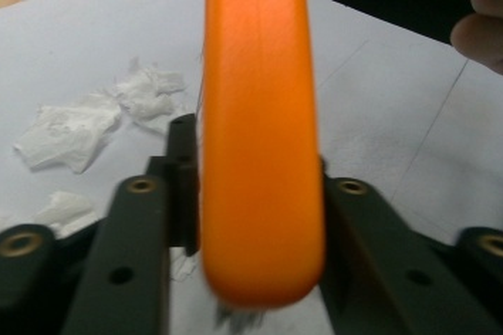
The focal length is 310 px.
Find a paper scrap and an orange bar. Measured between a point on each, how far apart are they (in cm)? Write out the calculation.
Paper scrap: pixel (67, 216), depth: about 17.2 cm
Orange bar: pixel (262, 165), depth: about 7.4 cm
Gap in the image plane: about 9.6 cm
Depth gap = 17.2 - 7.4 = 9.8 cm
Distance = sqrt(gap in the image plane^2 + depth gap^2) = sqrt(9.6^2 + 9.8^2) = 13.7 cm
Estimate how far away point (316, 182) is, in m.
0.075
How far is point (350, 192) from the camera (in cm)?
8.0
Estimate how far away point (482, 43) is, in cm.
11.9
